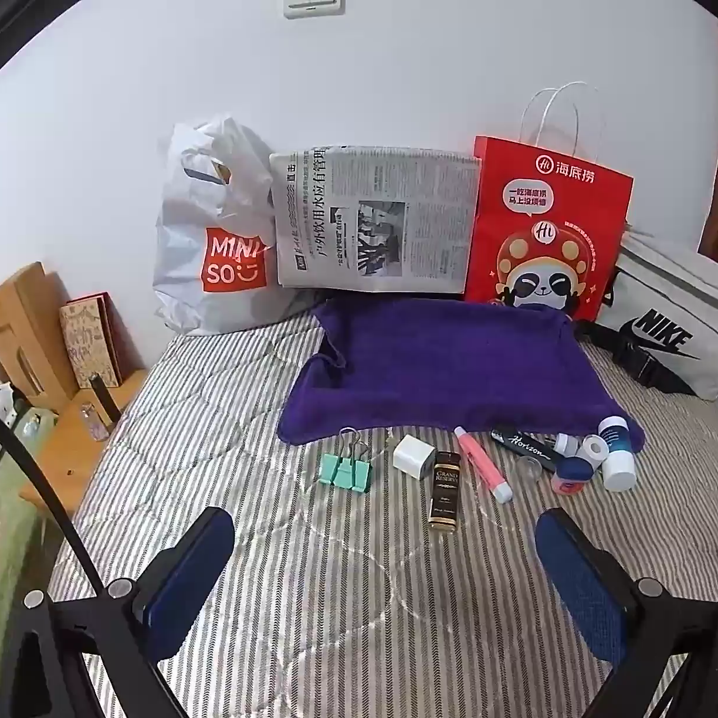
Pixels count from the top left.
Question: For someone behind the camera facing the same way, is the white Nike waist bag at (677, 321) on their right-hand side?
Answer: yes

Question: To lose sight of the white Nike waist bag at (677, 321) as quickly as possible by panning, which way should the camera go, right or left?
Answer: left

